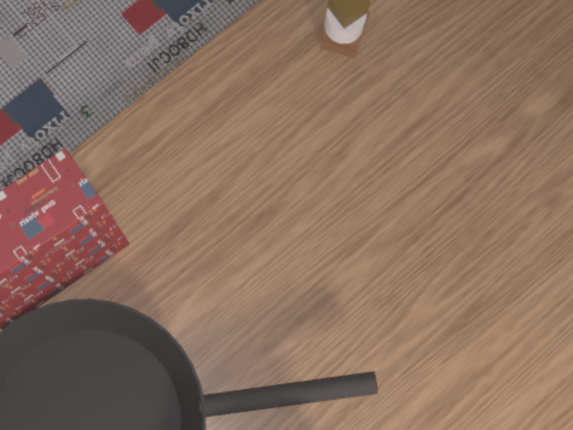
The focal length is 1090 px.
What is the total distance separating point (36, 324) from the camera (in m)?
1.071

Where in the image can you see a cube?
[348,4]

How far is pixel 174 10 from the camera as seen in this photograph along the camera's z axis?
1887 mm

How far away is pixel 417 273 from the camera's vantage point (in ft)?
3.692

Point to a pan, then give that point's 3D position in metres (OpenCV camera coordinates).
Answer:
[98,416], at (-0.188, 0.202, 1.081)

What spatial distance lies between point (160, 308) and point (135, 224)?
0.092m

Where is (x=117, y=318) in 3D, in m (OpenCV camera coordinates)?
(-0.168, 0.103, 1.077)

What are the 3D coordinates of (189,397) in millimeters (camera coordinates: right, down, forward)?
(-96, 181, 1068)

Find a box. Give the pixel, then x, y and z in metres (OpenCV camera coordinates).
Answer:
(22, 244), at (-0.220, 0.025, 0.897)

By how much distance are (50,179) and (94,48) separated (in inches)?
39.45

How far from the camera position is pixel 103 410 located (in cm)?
108.3

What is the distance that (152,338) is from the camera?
1.078 m

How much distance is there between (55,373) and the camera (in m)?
1.088

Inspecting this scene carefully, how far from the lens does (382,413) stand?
3.599 feet

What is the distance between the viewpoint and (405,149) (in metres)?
1.150
